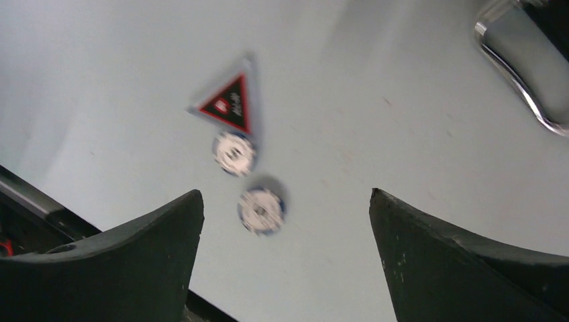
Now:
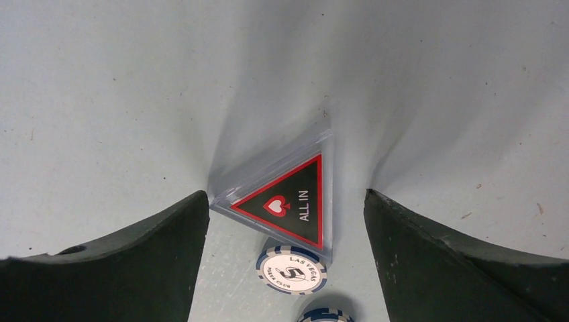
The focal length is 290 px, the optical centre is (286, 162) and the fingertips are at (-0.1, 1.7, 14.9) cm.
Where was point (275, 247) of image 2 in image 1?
[222, 134]
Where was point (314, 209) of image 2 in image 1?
[242, 107]
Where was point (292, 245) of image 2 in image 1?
[232, 131]
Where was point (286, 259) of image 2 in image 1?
[229, 142]
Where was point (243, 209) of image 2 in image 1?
[204, 109]
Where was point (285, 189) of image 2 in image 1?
[225, 94]
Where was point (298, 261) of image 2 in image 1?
[236, 142]
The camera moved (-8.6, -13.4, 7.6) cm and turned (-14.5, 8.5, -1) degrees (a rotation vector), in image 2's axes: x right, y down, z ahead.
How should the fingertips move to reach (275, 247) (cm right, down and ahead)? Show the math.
In image 1: (222, 134)
Lens distortion: small
Corrected for the turn = (222, 134) rotated by (14.5, -8.5, 1) degrees = (170, 51)
Disparity in y = 51 − 247 = -196 px
Pixels from centre = 51 − 162 = -111 px
Depth = (focal length × move down − pixels from centre × move ahead) / disparity = (290 × (-13.4) − (-111) × 7.6) / (-196) = (-3886 − (-843.6)) / (-196) = -3042.4 / (-196) = 15.5 cm
Right of the camera = (x − centre x) × depth / focal length = (275 − 286) × 15.5 / 290 = -0.6 cm
Down from the camera = (y − centre y) × depth / focal length = (247 − 162) × 15.5 / 290 = 4.5 cm
Offset = (right, down, depth) − fingertips = (-0.6, 4.5, 15.5) − (-0.1, 1.7, 14.9) = (-0.5, 2.8, 0.6) cm
Would closing now pinch that exact spot? no
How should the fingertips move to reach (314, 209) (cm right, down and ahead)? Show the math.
In image 1: (242, 107)
Lens distortion: small
Corrected for the turn = (242, 107) rotated by (14.5, -8.5, 1) degrees = (192, 20)
Disparity in y = 20 − 209 = -189 px
Pixels from centre = 20 − 162 = -142 px
Depth = (focal length × move down − pixels from centre × move ahead) / disparity = (290 × (-13.4) − (-142) × 7.6) / (-189) = (-3886 − (-1079.2)) / (-189) = -2806.8 / (-189) = 14.9 cm
Right of the camera = (x − centre x) × depth / focal length = (314 − 286) × 14.9 / 290 = 1.4 cm
Down from the camera = (y − centre y) × depth / focal length = (209 − 162) × 14.9 / 290 = 2.4 cm
Offset = (right, down, depth) − fingertips = (1.4, 2.4, 14.9) − (-0.1, 1.7, 14.9) = (1.5, 0.7, 0.0) cm
Would closing now pinch that exact spot? yes
